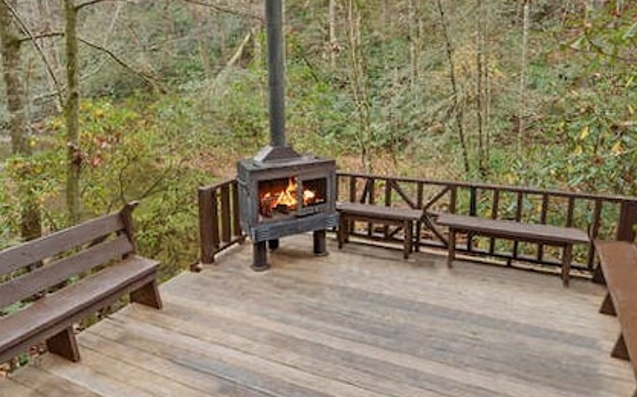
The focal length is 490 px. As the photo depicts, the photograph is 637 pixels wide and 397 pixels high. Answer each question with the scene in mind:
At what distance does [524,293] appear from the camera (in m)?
3.74

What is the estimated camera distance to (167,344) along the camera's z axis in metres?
3.04

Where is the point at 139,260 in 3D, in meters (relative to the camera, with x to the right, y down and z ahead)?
(-1.22, 0.42, 3.34)

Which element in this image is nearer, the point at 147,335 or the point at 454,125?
the point at 147,335

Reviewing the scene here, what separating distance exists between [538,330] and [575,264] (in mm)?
1383

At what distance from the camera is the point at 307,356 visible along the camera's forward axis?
2.93 meters

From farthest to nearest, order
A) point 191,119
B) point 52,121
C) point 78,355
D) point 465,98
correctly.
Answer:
1. point 191,119
2. point 465,98
3. point 52,121
4. point 78,355

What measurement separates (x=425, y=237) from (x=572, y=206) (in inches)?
53.4

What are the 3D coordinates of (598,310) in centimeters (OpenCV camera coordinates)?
(196, 79, 350)

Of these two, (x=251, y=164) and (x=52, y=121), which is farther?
(x=52, y=121)

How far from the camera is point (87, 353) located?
291 cm

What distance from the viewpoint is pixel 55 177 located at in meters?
5.12

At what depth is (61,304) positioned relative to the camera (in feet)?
9.04

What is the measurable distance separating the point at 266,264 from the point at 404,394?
1887mm

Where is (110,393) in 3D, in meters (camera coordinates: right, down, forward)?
(-1.08, 1.01, 2.56)

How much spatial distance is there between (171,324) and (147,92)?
8.78 metres

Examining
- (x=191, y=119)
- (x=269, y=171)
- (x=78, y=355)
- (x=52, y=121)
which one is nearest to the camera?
(x=78, y=355)

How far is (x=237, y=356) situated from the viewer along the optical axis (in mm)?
2924

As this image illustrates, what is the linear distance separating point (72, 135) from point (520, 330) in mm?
3972

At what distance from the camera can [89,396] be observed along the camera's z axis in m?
2.52

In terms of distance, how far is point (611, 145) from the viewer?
446cm

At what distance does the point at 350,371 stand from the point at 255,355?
0.58 meters

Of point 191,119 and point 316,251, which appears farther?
point 191,119
